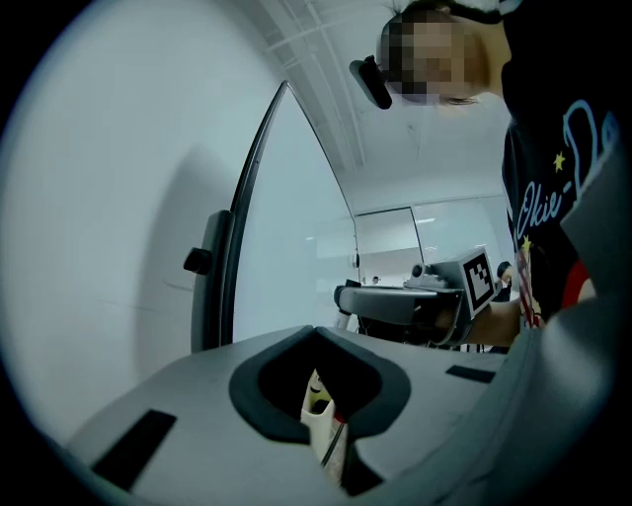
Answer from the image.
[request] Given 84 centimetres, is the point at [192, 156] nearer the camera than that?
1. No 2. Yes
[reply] 2.
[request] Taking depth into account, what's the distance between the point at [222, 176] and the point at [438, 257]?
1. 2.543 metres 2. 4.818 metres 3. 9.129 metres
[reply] 1.
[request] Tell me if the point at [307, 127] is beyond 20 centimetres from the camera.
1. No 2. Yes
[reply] 2.
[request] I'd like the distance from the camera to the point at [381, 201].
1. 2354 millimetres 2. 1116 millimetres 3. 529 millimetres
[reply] 1.
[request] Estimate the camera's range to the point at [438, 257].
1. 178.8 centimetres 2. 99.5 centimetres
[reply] 1.
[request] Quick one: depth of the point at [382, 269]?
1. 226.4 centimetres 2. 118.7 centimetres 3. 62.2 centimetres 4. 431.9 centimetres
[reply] 1.
